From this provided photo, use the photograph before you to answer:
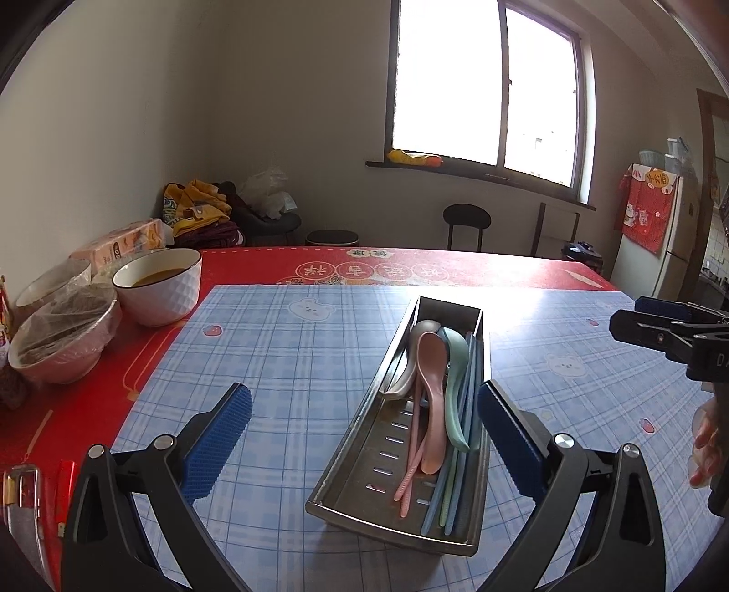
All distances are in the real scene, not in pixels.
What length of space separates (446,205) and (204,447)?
1.423m

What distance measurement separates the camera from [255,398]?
0.236 metres

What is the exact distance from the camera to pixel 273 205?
1.005 metres

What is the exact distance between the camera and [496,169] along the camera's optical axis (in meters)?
1.336

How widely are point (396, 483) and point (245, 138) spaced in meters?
1.377

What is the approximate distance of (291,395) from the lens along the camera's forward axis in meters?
0.244

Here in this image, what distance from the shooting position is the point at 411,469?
174 millimetres

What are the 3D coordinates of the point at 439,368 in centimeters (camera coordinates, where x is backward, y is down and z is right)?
(-25.2, 6.1, 7.3)

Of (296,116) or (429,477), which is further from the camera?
(296,116)

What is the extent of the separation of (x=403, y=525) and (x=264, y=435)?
12.9 cm

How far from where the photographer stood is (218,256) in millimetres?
558

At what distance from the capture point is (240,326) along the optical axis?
0.334 metres

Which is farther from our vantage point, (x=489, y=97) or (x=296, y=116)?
(x=489, y=97)

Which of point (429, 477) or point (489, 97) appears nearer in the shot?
point (429, 477)

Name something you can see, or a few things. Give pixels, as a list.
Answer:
- window (482, 77)
- tray (356, 460)
- table (91, 401)

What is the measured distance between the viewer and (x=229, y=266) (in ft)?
1.672

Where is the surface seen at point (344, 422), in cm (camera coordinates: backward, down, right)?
(-22.1, 10.1, -1.5)

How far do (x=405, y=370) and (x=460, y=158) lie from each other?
1.430m
